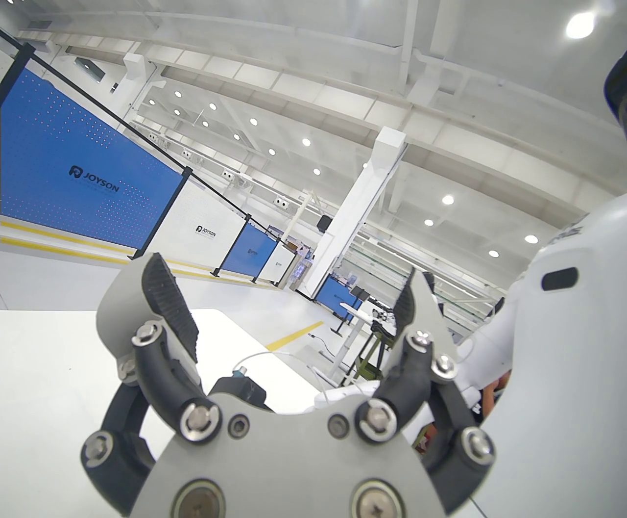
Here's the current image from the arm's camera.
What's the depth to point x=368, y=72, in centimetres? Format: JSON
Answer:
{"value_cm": 665.6}
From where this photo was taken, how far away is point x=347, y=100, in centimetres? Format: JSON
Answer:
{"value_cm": 692.1}
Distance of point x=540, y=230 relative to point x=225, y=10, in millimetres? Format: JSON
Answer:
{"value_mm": 11879}
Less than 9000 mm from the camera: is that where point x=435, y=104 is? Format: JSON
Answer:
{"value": true}
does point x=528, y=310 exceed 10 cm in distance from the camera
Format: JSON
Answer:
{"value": true}
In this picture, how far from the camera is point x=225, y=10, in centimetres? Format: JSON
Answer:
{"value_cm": 687.5}
